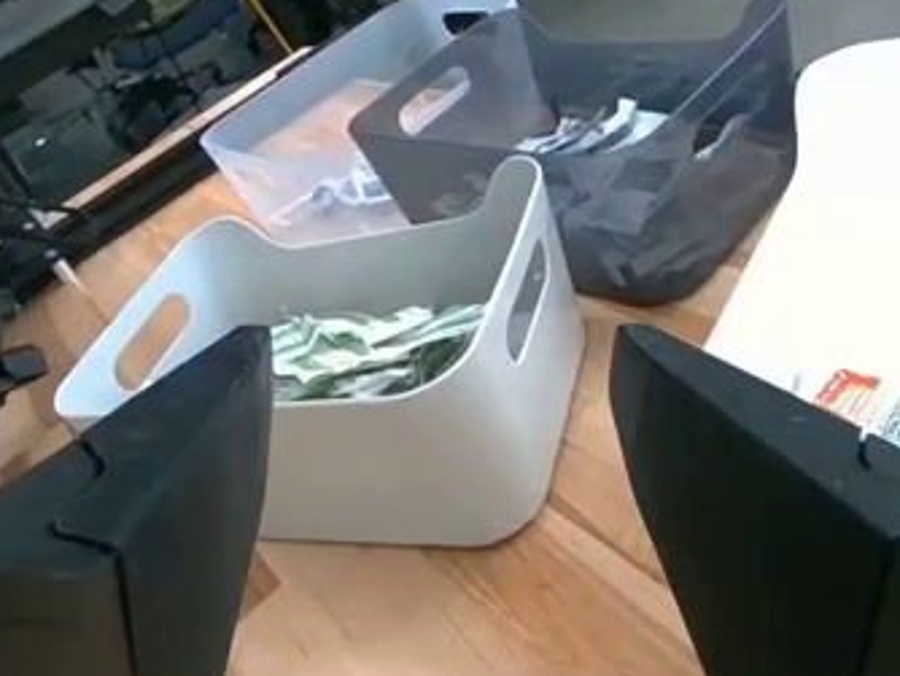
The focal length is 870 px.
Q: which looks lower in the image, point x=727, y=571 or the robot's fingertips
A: point x=727, y=571
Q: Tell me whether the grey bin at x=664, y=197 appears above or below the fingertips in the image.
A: above
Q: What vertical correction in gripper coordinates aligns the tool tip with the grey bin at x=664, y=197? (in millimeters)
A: 65mm down
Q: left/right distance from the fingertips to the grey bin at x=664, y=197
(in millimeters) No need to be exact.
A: 109mm to the right
